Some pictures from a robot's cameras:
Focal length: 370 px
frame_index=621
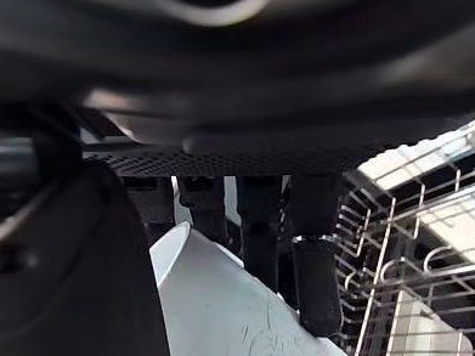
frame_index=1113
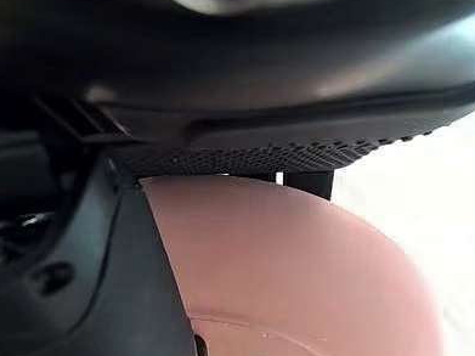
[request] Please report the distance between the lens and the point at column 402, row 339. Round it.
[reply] 11 cm.
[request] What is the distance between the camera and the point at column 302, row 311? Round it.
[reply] About 11 cm from the camera.
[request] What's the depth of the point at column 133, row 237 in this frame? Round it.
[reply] Close to 7 cm.
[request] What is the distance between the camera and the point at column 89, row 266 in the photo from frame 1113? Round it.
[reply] Approximately 6 cm.
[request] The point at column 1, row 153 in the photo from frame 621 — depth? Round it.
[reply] Around 5 cm.
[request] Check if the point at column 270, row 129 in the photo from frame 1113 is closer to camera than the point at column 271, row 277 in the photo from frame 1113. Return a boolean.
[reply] True
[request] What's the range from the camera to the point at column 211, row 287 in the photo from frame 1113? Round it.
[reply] The point at column 211, row 287 in the photo from frame 1113 sits about 11 cm away.
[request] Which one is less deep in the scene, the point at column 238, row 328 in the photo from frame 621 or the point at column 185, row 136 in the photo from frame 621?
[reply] That would be the point at column 185, row 136 in the photo from frame 621.
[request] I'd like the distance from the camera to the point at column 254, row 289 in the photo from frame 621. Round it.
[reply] 13 cm.
